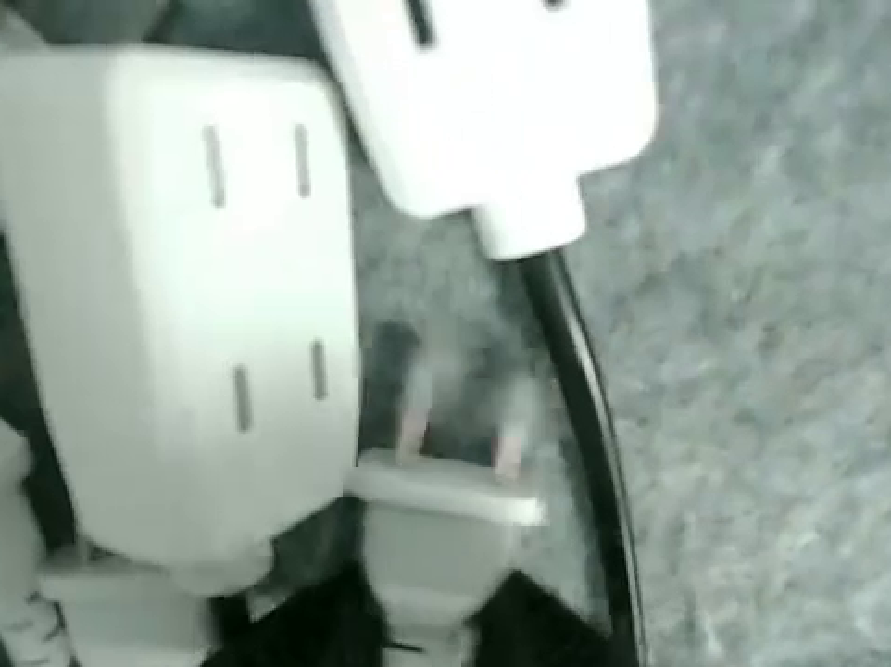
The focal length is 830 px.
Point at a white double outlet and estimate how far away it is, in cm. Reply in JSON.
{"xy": [182, 308], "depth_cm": 7.8}
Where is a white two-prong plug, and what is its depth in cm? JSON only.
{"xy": [428, 530], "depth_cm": 10.8}
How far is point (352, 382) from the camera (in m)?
0.097
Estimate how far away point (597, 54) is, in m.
0.078
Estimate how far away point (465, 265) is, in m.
0.100
